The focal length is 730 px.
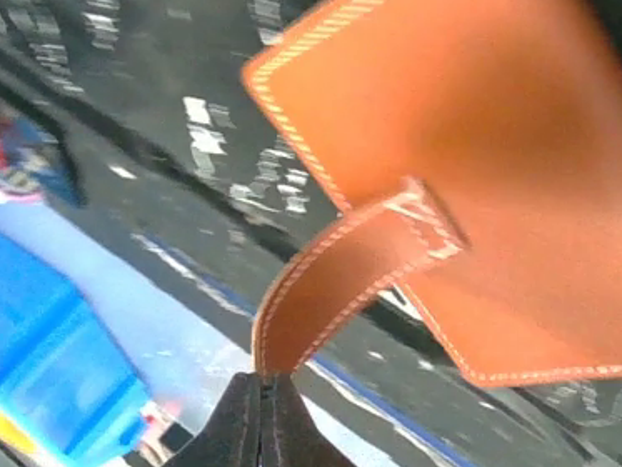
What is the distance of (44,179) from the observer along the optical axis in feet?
1.33

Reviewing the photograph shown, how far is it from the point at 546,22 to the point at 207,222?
224mm

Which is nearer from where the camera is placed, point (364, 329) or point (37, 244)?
point (364, 329)

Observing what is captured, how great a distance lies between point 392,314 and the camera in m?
0.28

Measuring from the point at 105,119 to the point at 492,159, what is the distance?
0.726ft

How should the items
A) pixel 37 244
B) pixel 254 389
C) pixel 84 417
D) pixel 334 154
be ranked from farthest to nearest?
pixel 84 417, pixel 37 244, pixel 334 154, pixel 254 389

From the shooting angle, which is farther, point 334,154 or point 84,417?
point 84,417

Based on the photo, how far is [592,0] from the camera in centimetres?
13.2

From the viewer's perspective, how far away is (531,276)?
0.525 feet

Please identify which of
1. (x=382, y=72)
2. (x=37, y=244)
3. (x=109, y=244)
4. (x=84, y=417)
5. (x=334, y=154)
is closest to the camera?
(x=382, y=72)

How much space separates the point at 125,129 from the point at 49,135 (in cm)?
6.5

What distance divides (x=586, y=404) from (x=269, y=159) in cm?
12.7

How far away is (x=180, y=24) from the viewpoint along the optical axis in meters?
0.22

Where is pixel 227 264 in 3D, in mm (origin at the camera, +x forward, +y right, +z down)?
(344, -40, 15)

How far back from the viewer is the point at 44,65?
0.31 metres

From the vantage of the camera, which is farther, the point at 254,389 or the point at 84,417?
the point at 84,417

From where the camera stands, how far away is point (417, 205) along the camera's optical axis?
163 millimetres

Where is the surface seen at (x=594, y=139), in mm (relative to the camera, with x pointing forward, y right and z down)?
(133, 50, -17)

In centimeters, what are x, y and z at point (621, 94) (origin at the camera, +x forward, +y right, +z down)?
(13.1, 5.4, -2.4)

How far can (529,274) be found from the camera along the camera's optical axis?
6.28 inches

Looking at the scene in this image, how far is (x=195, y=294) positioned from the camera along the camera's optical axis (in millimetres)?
393

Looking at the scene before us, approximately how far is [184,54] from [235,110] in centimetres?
2.4

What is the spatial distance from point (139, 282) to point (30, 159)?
107 millimetres
